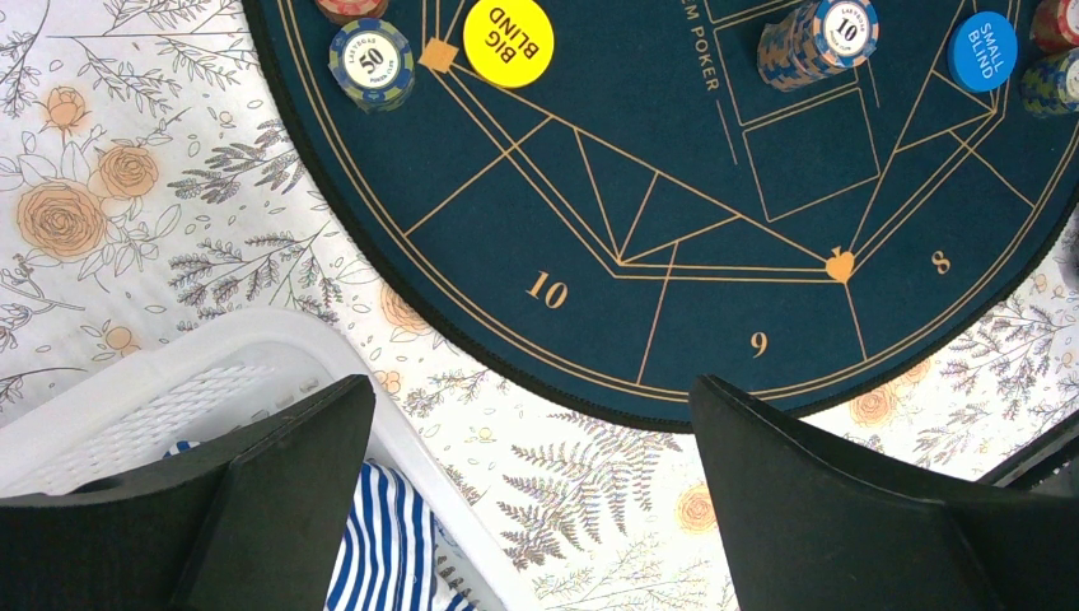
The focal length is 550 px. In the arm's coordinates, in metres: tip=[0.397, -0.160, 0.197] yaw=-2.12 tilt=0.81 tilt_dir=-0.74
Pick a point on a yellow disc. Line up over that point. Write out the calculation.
Yellow disc: at (514, 51)
Going straight down, the gripper lands at: (476, 317)
Gap right in the picture ~ 0.020 m
Gap up in the picture ~ 0.149 m
Picture right, in the arm's axes = (cos(yaw), sin(yaw)) = (cos(-2.12), sin(-2.12)) = (-0.522, -0.853)
Picture up, in the arm's axes = (-sin(yaw), cos(yaw)) = (0.853, -0.522)
Move = gap right * picture right + gap up * picture up = 0.020 * (-0.522, -0.853) + 0.149 * (0.853, -0.522) = (0.117, -0.095) m
Goal = tip + move = (0.397, -0.160) + (0.117, -0.095) = (0.514, -0.255) m
Distance to move = sqrt(0.117**2 + (-0.095)**2) = 0.151 m
Lined up to begin with (within 0.02 m)? 0.151 >= 0.02, so no
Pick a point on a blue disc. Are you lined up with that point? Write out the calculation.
Blue disc: at (982, 47)
Going straight down, the gripper lands at: (476, 317)
Gap right in the picture ~ 0.334 m
Gap up in the picture ~ 0.177 m
Picture right, in the arm's axes = (cos(yaw), sin(yaw)) = (cos(-2.12), sin(-2.12)) = (-0.522, -0.853)
Picture up, in the arm's axes = (-sin(yaw), cos(yaw)) = (0.853, -0.522)
Move = gap right * picture right + gap up * picture up = 0.334 * (-0.522, -0.853) + 0.177 * (0.853, -0.522) = (-0.023, -0.377) m
Goal = tip + move = (0.397, -0.160) + (-0.023, -0.377) = (0.374, -0.537) m
Distance to move = sqrt((-0.023)**2 + (-0.377)**2) = 0.378 m
Lined up (within 0.02 m)? 0.378 >= 0.02, so no
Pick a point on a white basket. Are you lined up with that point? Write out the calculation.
White basket: at (185, 391)
Going straight down, the gripper lands at: (476, 317)
Gap right in the picture ~ -0.129 m
Gap up in the picture ~ -0.023 m
Picture right, in the arm's axes = (cos(yaw), sin(yaw)) = (cos(-2.12), sin(-2.12)) = (-0.522, -0.853)
Picture up, in the arm's axes = (-sin(yaw), cos(yaw)) = (0.853, -0.522)
Move = gap right * picture right + gap up * picture up = -0.129 * (-0.522, -0.853) + (-0.023) * (0.853, -0.522) = (0.048, 0.122) m
Goal = tip + move = (0.397, -0.160) + (0.048, 0.122) = (0.445, -0.038) m
Distance to move = sqrt(0.048**2 + 0.122**2) = 0.131 m
Lined up (within 0.02 m)? 0.131 >= 0.02, so no
